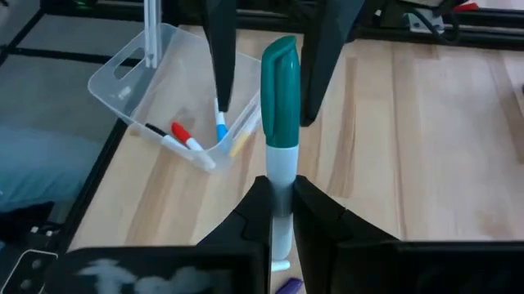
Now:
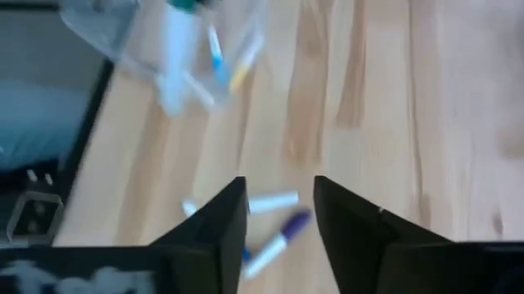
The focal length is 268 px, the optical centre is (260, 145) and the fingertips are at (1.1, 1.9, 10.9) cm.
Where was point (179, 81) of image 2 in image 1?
[184, 144]
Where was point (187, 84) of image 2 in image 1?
[190, 148]
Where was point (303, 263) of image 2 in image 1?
out of view
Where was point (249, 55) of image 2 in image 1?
[250, 125]
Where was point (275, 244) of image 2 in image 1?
out of view
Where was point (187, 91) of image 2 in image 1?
[191, 153]
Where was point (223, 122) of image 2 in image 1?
[222, 184]
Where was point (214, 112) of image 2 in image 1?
[214, 174]
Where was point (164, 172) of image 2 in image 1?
[162, 229]
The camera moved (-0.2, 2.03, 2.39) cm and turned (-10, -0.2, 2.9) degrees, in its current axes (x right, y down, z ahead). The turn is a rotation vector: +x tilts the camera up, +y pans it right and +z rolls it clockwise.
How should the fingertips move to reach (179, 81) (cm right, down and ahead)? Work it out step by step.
Same point in image 1: (184, 144)
Lens distortion: small
Corrected for the turn = (184, 144) rotated by (10, 0.2, -2.9) degrees = (183, 101)
Parallax in y = 101 − 81 = 20 px
Pixels from centre = 101 − 145 = -44 px
Depth = (focal length × move down − pixels from centre × move ahead) / parallax = (268 × 2.03 − (-44) × 2.39) / 20 = (544.04 − (-105.16)) / 20 = 649.2 / 20 = 32.5 cm
Right of the camera ≈ -9.9 cm
Down from the camera ≈ -7.9 cm
Offset = (right, down, depth) − fingertips = (-9.9, -7.9, 32.5) − (1.1, 1.9, 10.9) = (-11.0, -9.8, 21.6) cm
Is that point where the fingertips would close? no
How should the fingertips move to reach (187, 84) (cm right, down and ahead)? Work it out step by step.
Same point in image 1: (190, 148)
Lens distortion: small
Corrected for the turn = (190, 148) rotated by (10, 0.2, -2.9) degrees = (189, 104)
Parallax in y = 104 − 84 = 20 px
Pixels from centre = 104 − 145 = -41 px
Depth = (focal length × move down − pixels from centre × move ahead) / parallax = (268 × 2.03 − (-41) × 2.39) / 20 = (544.04 − (-97.99)) / 20 = 642.03 / 20 = 32.1 cm
Right of the camera = (x − centre x) × depth / focal length = (187 − 260) × 32.1 / 268 = -8.7 cm
Down from the camera = (y − centre y) × depth / focal length = (84 − 145) × 32.1 / 268 = -7.3 cm
Offset = (right, down, depth) − fingertips = (-8.7, -7.3, 32.1) − (1.1, 1.9, 10.9) = (-9.8, -9.2, 21.2) cm
Is that point where the fingertips would close? no
